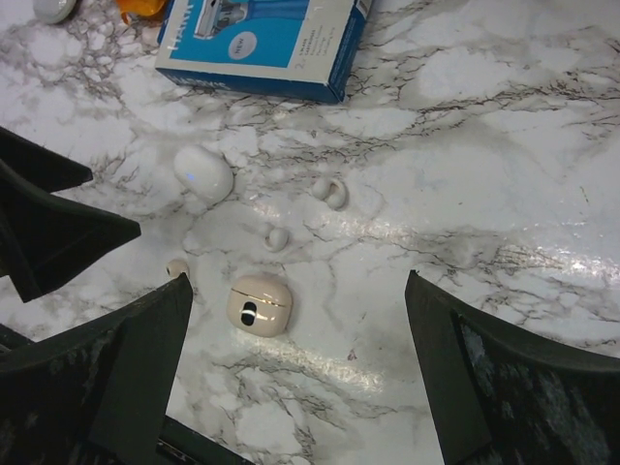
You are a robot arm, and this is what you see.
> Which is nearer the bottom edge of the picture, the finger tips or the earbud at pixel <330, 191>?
The finger tips.
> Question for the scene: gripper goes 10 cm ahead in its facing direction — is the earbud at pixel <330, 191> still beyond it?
Yes.
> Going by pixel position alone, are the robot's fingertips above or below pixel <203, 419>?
Above.
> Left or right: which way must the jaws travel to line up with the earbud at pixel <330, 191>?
Right.
